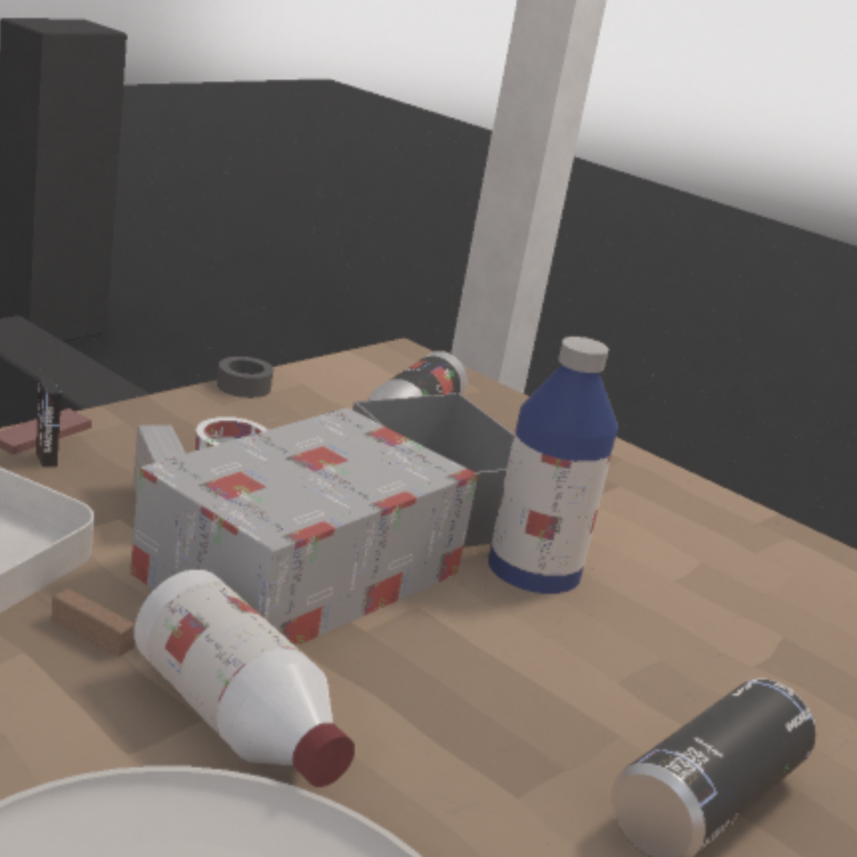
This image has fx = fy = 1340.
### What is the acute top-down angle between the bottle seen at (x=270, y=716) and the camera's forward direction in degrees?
45 degrees

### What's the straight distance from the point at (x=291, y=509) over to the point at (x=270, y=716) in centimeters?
16.5 centimetres

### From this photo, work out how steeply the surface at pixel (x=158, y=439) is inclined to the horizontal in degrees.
1 degree

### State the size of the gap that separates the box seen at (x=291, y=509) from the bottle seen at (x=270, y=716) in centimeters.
0.7 centimetres

